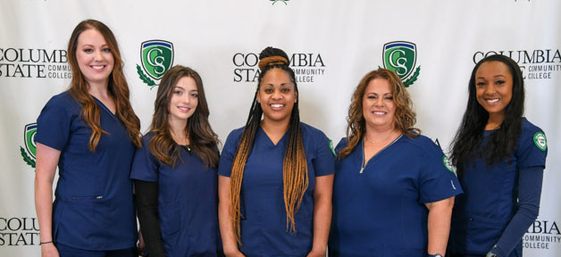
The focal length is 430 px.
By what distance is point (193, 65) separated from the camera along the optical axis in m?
2.55

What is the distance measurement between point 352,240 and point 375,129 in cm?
49

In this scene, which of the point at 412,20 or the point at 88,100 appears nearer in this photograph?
the point at 88,100

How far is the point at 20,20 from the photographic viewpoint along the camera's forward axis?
2502 mm

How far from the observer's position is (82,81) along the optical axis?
5.74 ft

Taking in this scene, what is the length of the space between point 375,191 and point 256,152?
20.4 inches

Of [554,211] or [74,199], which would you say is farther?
[554,211]

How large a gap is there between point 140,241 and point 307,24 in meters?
1.50

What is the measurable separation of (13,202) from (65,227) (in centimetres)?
114

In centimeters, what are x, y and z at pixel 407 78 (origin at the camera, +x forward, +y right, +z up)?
(257, 76, 30)

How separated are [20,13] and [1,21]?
0.12 metres

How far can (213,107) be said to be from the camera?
258cm

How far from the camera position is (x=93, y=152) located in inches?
66.0

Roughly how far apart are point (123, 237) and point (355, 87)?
1517mm

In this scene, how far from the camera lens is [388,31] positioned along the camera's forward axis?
253cm

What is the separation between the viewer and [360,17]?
254 centimetres

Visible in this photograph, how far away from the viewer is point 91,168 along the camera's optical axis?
1683mm

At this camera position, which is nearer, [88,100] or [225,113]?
[88,100]

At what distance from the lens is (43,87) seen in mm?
2537

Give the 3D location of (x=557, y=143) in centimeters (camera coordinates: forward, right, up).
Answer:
(250, 162, -9)

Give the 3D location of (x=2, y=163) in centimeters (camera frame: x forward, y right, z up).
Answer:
(253, -164, -21)
